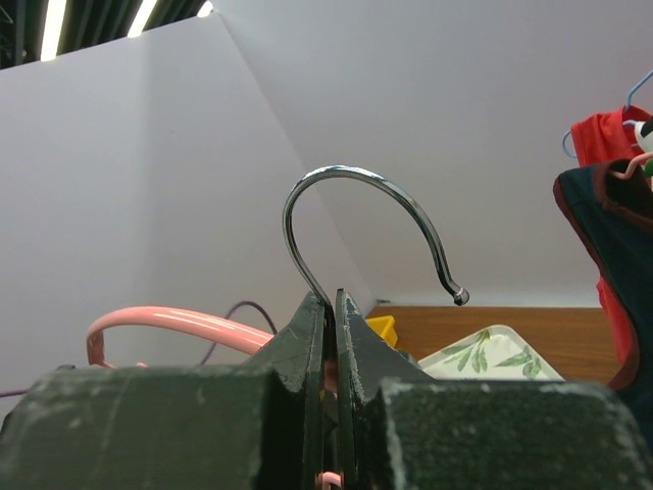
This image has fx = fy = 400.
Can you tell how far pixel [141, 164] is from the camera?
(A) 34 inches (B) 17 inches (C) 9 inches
(A) 34 inches
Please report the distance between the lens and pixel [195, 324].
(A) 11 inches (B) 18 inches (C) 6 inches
(C) 6 inches
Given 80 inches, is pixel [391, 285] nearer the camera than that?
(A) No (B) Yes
(B) Yes
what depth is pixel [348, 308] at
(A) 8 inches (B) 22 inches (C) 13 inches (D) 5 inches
(D) 5 inches
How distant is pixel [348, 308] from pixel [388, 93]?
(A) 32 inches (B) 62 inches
(A) 32 inches
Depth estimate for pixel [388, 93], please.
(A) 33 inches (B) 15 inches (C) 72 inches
(A) 33 inches
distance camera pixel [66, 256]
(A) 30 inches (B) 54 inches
(A) 30 inches
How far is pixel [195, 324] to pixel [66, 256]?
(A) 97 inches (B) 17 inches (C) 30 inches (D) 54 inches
(C) 30 inches
